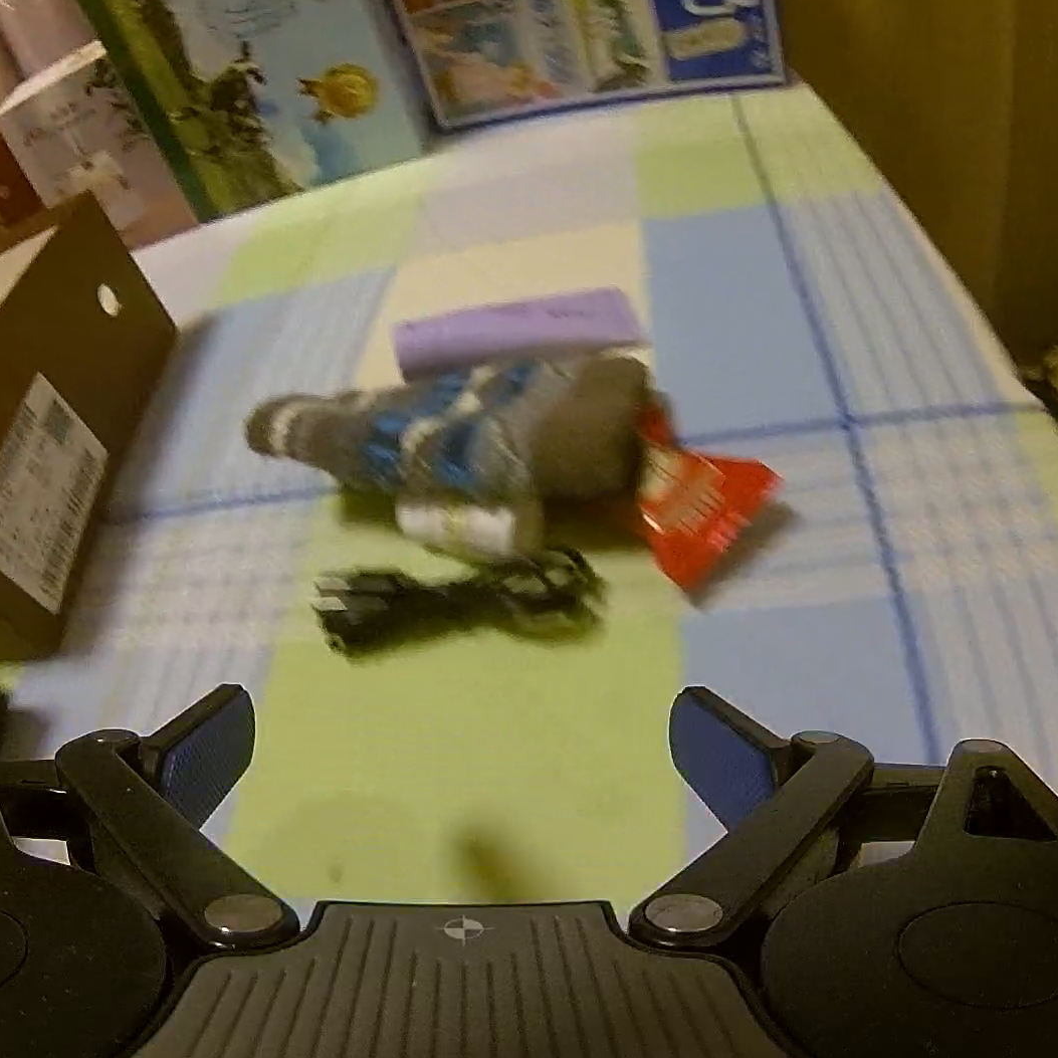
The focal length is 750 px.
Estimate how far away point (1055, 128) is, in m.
0.509
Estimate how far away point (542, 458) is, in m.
0.234
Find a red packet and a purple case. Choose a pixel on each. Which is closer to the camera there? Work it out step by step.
Red packet: pixel (695, 503), depth ≈ 23.5 cm
Purple case: pixel (595, 318), depth ≈ 33.2 cm
Comparison: 23.5 < 33.2
Answer: red packet
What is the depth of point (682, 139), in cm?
44.2
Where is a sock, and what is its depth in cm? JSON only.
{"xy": [511, 431], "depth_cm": 24.3}
